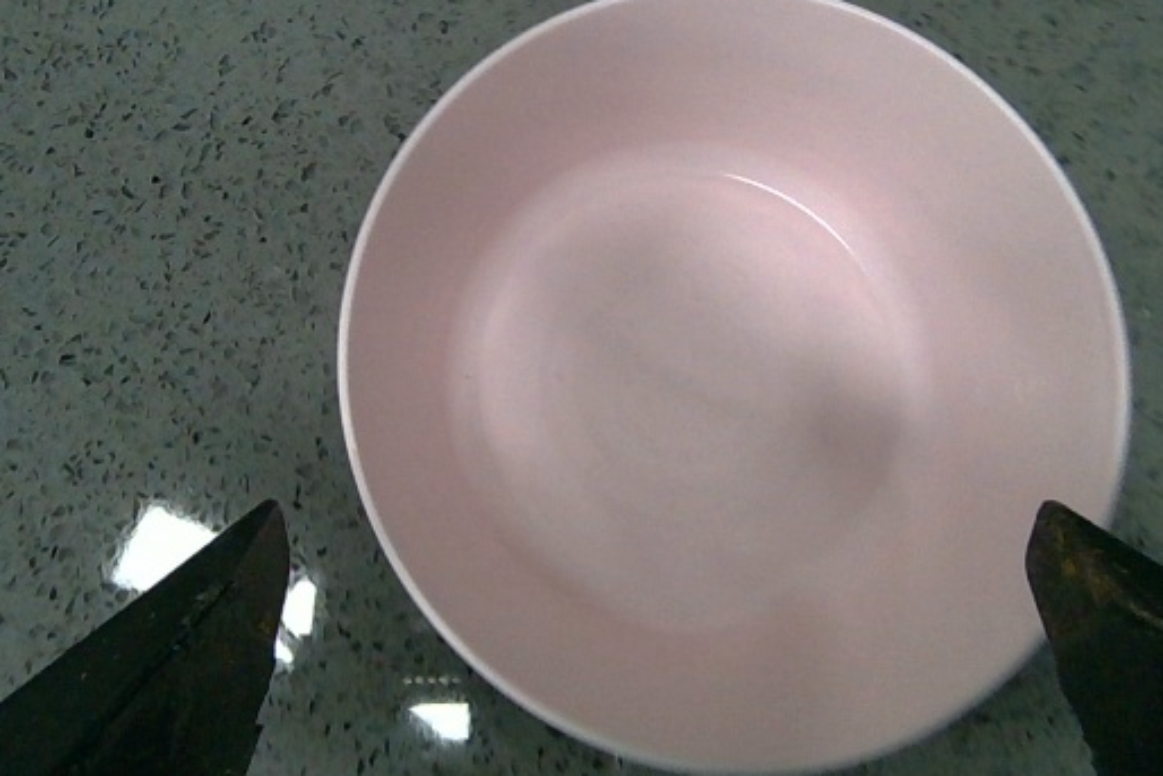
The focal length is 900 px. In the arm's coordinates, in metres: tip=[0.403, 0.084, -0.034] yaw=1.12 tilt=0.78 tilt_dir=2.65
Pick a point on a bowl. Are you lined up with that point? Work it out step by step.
Bowl: at (734, 351)
Where the gripper would land if lowered straight down: (590, 538)
Error right in the picture ≈ 0.027 m
Error up in the picture ≈ 0.035 m
Picture right, in the arm's axes = (cos(yaw), sin(yaw)) = (cos(1.12), sin(1.12)) = (0.436, 0.900)
Picture up, in the arm's axes = (-sin(yaw), cos(yaw)) = (-0.900, 0.436)
Move = error right * picture right + error up * picture up = 0.027 * (0.436, 0.900) + 0.035 * (-0.900, 0.436) = (-0.020, 0.040) m
Target = tip + move = (0.403, 0.084) + (-0.020, 0.040) = (0.383, 0.124) m
Length of the move = sqrt((-0.020)^2 + 0.040^2) = 0.045 m
Lined up (within 0.02 m)? 0.045 >= 0.02, so no
